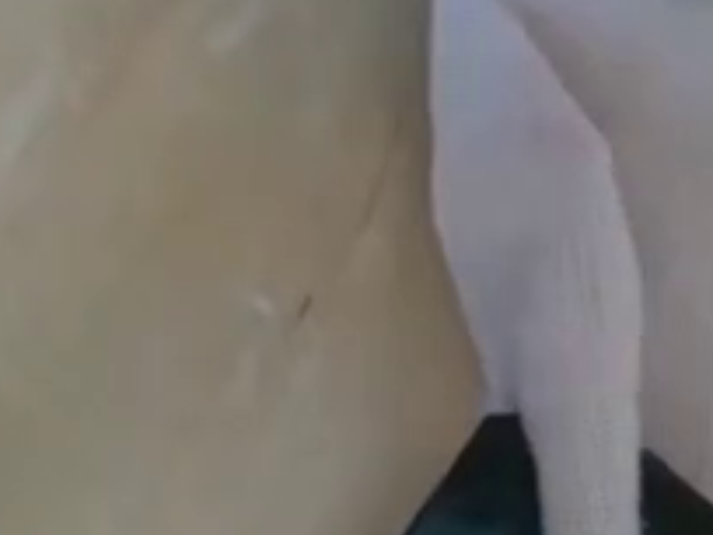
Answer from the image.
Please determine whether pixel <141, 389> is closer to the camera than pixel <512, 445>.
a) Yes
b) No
b)
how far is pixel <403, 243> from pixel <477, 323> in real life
0.6 inches
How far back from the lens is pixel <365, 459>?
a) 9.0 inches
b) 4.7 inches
b)
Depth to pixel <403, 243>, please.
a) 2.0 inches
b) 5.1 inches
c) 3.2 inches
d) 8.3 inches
b)
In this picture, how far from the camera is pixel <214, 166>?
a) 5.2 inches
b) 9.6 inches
a)
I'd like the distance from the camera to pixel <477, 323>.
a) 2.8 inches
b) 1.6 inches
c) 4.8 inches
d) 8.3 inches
c)
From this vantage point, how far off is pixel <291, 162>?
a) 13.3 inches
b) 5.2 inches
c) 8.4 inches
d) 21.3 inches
b)
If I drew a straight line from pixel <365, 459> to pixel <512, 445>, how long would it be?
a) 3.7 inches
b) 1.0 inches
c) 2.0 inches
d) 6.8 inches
b)
